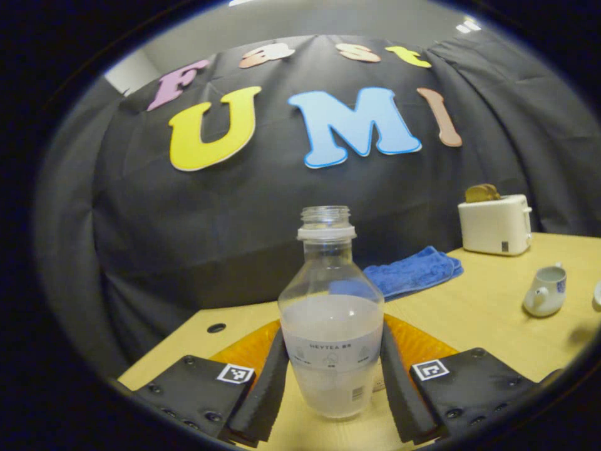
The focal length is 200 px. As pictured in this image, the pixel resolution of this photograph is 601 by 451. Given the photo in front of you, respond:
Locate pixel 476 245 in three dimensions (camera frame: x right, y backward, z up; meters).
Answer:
(0.526, -0.426, -0.066)

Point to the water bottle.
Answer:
[332,326]

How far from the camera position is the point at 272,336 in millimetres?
108

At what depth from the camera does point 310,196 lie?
1.723ft

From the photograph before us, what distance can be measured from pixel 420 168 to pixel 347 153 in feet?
0.783

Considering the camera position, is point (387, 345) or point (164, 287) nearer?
point (387, 345)

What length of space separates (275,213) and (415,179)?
0.426 metres

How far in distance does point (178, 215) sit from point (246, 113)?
1.379 feet

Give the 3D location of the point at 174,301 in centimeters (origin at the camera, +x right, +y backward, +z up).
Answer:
(-46.4, -56.7, -29.9)

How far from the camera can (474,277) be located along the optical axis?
33.0 centimetres

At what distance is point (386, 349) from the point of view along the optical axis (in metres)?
0.081

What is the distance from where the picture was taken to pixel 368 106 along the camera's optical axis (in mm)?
513

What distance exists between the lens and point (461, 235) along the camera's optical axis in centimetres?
51.5

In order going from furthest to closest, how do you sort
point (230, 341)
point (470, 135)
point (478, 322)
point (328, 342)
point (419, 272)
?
1. point (470, 135)
2. point (419, 272)
3. point (230, 341)
4. point (478, 322)
5. point (328, 342)

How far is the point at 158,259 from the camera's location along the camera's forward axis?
1.812ft

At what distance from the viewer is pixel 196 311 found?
22.64 inches

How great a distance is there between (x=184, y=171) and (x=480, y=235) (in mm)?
930
